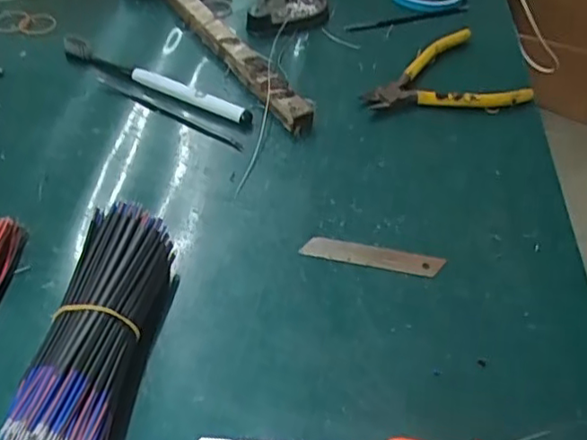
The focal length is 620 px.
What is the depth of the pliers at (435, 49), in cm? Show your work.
Edges: (362, 95), (532, 100)
Real size across the line of sight ≈ 15.4 cm
Size in the image = √((532 − 362)² + (100 − 95)²) = 170 px
Distance = focal length × real size / size in the image = 620 × 15.4 / 170 = 56.2 cm
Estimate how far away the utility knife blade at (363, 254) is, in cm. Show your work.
Edges: (304, 244), (441, 268)
Real size across the line of sight ≈ 9.5 cm
Size in the image = √((441 − 304)² + (268 − 244)²) = 139 px
Distance = focal length × real size / size in the image = 620 × 9.5 / 139 = 42.4 cm
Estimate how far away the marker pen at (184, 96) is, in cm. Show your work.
Edges: (131, 72), (252, 119)
Real size across the line of sight ≈ 10.5 cm
Size in the image = √((252 − 131)² + (119 − 72)²) = 130 px
Distance = focal length × real size / size in the image = 620 × 10.5 / 130 = 50.1 cm
